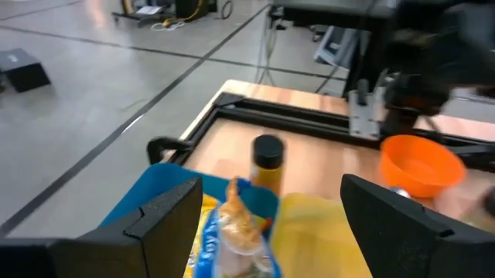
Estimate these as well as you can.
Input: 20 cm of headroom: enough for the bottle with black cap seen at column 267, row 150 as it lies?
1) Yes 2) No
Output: 1
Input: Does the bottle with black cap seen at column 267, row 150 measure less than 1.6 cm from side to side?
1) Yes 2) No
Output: 2
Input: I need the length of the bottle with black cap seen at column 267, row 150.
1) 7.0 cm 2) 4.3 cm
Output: 1
